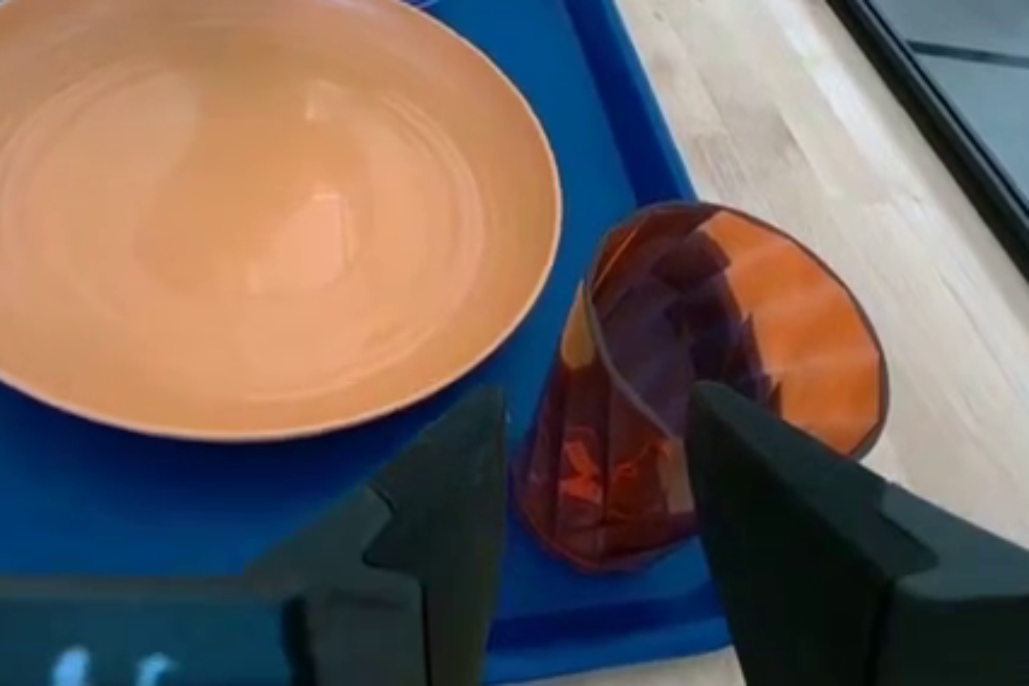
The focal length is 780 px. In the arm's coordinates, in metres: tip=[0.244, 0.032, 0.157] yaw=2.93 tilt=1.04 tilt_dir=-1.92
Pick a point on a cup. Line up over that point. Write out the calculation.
Cup: at (711, 303)
Where the gripper would land: (425, 673)
Offset right in the picture ~ 0.068 m
Offset up in the picture ~ 0.088 m
Picture right, in the arm's axes = (cos(yaw), sin(yaw)) = (cos(2.93), sin(2.93)) = (-0.978, 0.210)
Picture up, in the arm's axes = (-sin(yaw), cos(yaw)) = (-0.210, -0.978)
Move = offset right * picture right + offset up * picture up = 0.068 * (-0.978, 0.210) + 0.088 * (-0.210, -0.978) = (-0.085, -0.072) m
New position = tip + move = (0.244, 0.032) + (-0.085, -0.072) = (0.159, -0.040) m
Length of the move = sqrt((-0.085)**2 + (-0.072)**2) = 0.111 m
Lined up before the move (within 0.02 m)? 0.111 >= 0.02, so no
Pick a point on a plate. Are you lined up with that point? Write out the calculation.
Plate: at (216, 199)
Where the gripper would land: (425, 673)
Offset right in the picture ~ -0.101 m
Offset up in the picture ~ 0.171 m
Picture right, in the arm's axes = (cos(yaw), sin(yaw)) = (cos(2.93), sin(2.93)) = (-0.978, 0.210)
Picture up, in the arm's axes = (-sin(yaw), cos(yaw)) = (-0.210, -0.978)
Move = offset right * picture right + offset up * picture up = -0.101 * (-0.978, 0.210) + 0.171 * (-0.210, -0.978) = (0.063, -0.188) m
New position = tip + move = (0.244, 0.032) + (0.063, -0.188) = (0.307, -0.156) m
Length of the move = sqrt(0.063**2 + (-0.188)**2) = 0.198 m
Lined up (within 0.02 m)? 0.198 >= 0.02, so no
